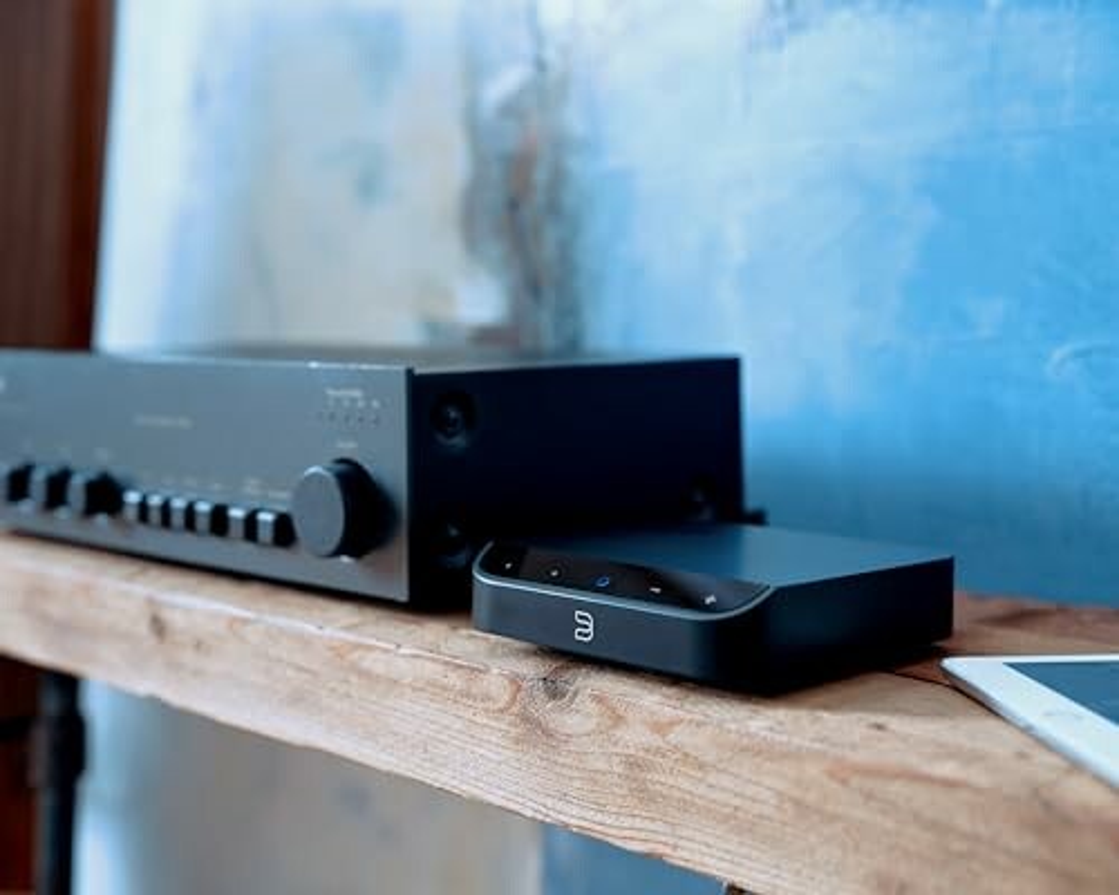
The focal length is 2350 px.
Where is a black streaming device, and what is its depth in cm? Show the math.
Location: (717, 600)
Endpoints: (475, 591), (950, 609)
Apparent span = sqrt((950 - 475)^2 + (609 - 591)^2) = 475 px
Actual span ≈ 23.5 cm
Depth = focal length * actual span / apparent span = 2350 * 23.5 / 475 = 116.3 cm
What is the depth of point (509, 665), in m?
1.19
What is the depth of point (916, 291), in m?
1.50
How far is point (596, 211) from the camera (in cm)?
171.3
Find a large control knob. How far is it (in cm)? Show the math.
Location: (339, 511)
Endpoints: (307, 470), (370, 549)
Apparent span = sqrt((370 - 307)^2 + (549 - 470)^2) = 101 px
Actual span ≈ 5.5 cm
Depth = focal length * actual span / apparent span = 2350 * 5.5 / 101 = 128.0 cm
